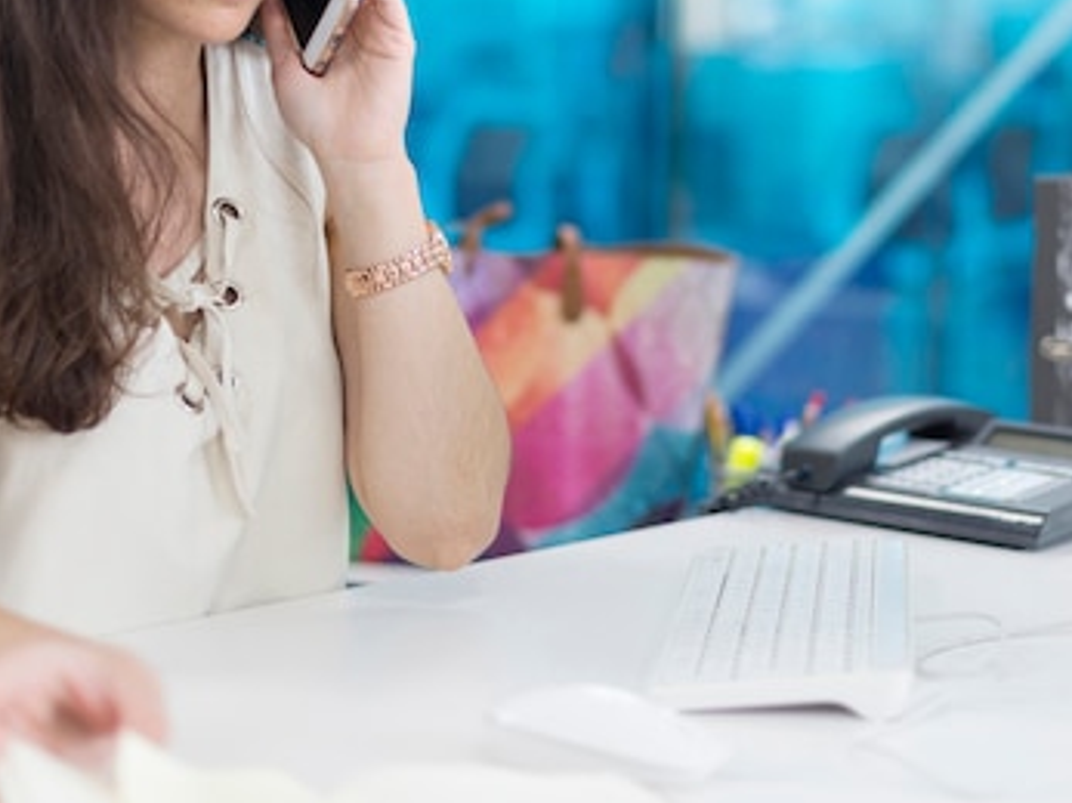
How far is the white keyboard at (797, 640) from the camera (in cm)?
131.3
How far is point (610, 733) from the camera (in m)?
1.143
